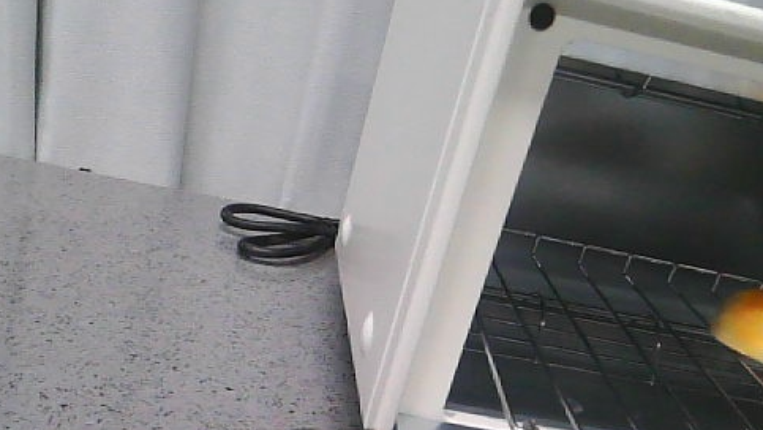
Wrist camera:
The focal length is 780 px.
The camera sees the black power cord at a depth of 54 cm.
